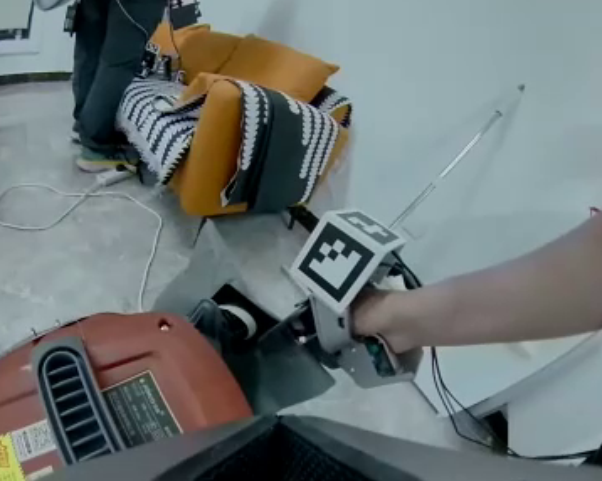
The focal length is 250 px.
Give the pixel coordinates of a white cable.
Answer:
(64, 211)

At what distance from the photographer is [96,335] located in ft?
0.479

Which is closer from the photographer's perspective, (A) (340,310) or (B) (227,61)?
(A) (340,310)

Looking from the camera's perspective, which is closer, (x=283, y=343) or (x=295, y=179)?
(x=283, y=343)

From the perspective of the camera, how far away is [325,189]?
130.9cm

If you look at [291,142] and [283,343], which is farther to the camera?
[291,142]

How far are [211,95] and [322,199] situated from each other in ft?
2.686

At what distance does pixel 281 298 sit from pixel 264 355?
2.048ft

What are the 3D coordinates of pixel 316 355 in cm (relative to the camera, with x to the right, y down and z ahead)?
(2.0, 12.7, 26.5)

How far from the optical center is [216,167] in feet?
2.302

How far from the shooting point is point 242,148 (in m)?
0.678

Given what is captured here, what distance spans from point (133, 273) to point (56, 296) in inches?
9.19

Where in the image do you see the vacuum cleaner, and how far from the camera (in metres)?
(64, 412), 0.077 metres

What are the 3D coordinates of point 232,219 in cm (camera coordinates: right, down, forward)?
(-30.5, -10.1, 114.3)

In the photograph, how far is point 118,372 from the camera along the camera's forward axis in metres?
0.134

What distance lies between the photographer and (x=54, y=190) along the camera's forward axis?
0.745 metres

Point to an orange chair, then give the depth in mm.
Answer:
[211,147], 657 mm

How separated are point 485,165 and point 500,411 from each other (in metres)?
1.129

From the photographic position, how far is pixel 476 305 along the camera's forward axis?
0.189 metres

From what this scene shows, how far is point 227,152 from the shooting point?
68.7 centimetres
